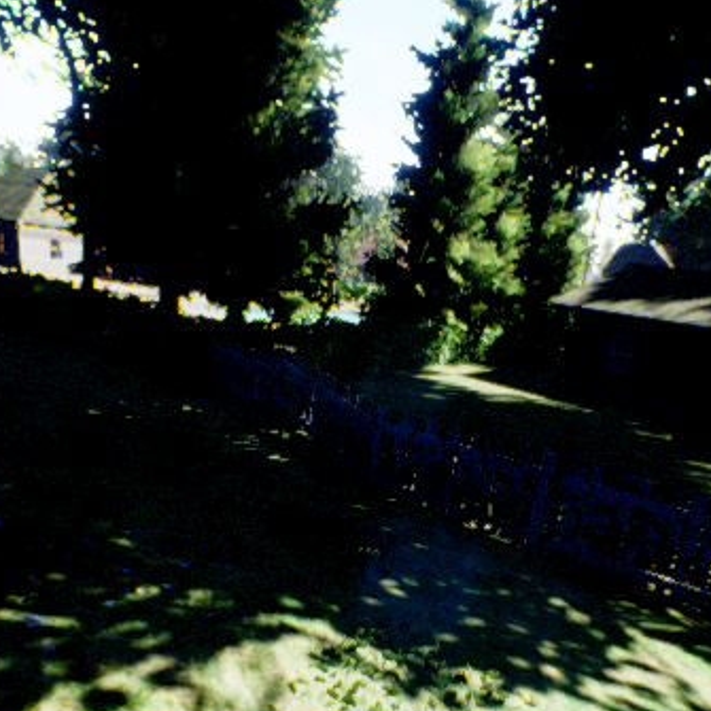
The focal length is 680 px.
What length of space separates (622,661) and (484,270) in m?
28.1

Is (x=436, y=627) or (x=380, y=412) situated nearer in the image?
(x=436, y=627)

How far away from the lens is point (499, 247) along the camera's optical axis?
125 feet

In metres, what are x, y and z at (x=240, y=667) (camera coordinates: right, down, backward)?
(-0.73, 2.00, -4.15)

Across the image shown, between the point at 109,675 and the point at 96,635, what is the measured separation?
18.6 inches

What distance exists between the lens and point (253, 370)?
16.3m

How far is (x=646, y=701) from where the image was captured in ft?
16.0

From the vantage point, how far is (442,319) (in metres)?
33.3

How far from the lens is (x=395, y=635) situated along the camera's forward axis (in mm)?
5111

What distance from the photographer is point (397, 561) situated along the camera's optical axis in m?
6.73

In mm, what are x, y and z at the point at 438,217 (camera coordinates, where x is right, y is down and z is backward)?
(4002, -6178, -32933)

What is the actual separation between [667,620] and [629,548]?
0.89 meters

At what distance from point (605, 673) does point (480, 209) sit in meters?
29.7

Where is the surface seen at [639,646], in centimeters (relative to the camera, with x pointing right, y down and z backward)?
(270, 275, -588)

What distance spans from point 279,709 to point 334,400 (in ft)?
23.6

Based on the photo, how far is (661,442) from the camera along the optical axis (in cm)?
2055

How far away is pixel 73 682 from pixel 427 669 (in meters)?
2.36

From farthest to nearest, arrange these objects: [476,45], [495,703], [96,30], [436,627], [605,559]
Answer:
1. [476,45]
2. [96,30]
3. [605,559]
4. [436,627]
5. [495,703]

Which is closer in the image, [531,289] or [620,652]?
[620,652]

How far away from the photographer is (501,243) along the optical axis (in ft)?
120

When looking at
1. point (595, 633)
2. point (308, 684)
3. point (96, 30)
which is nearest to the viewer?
point (308, 684)

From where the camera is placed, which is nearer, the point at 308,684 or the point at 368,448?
the point at 308,684

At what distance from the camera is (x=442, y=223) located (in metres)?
32.6
